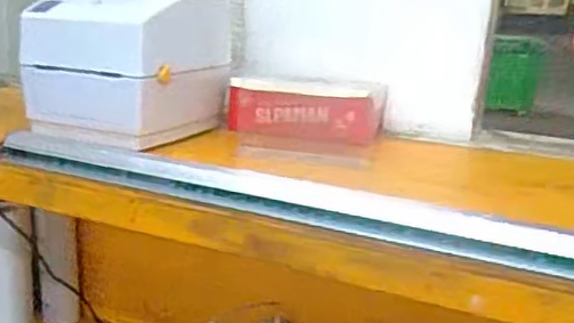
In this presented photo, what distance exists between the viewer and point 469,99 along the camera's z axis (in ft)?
2.994

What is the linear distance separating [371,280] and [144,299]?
0.629 m

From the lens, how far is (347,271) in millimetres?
553

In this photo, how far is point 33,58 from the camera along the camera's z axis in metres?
0.743

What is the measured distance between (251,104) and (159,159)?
0.218 metres

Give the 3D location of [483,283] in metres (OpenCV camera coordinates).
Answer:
(0.136, 0.087, 0.515)

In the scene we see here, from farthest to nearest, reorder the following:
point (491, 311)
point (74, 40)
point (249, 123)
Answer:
1. point (249, 123)
2. point (74, 40)
3. point (491, 311)

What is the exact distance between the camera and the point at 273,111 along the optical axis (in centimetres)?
86.3

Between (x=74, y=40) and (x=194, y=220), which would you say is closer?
(x=194, y=220)

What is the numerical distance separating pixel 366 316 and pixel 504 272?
0.513m

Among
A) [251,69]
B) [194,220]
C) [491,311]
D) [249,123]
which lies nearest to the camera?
[491,311]

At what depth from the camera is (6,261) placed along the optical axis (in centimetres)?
95.8

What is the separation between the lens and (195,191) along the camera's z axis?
624 mm

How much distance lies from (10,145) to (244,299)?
491mm

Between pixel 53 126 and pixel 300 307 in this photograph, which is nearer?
pixel 53 126

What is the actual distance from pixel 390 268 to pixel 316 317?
1.661 feet

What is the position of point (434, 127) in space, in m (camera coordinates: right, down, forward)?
(0.181, -0.042, 0.922)

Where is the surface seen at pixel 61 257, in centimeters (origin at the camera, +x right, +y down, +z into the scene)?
(-38.0, 16.1, 113.3)

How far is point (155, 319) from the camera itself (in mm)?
1085

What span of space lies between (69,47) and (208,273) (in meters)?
0.456

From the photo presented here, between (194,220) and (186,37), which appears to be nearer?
(194,220)

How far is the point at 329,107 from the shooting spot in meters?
0.848

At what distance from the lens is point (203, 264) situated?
106.5 cm
